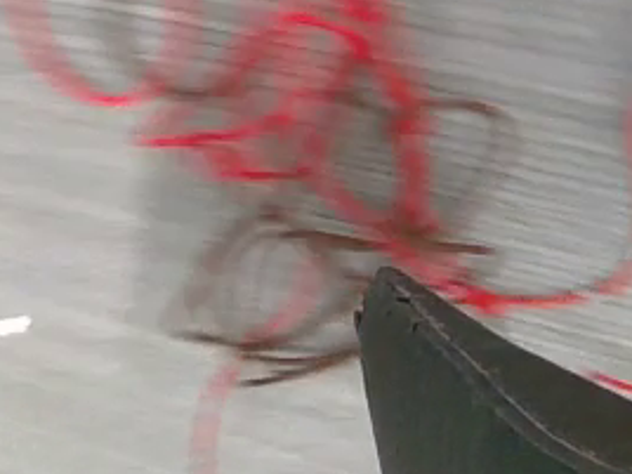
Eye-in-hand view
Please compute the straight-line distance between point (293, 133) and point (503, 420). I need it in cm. around 14.2 cm
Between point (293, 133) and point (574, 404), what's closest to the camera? point (574, 404)
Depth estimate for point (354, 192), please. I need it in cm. around 22.7 cm
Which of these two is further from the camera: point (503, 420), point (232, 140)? point (232, 140)
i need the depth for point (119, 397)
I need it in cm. around 24.4 cm
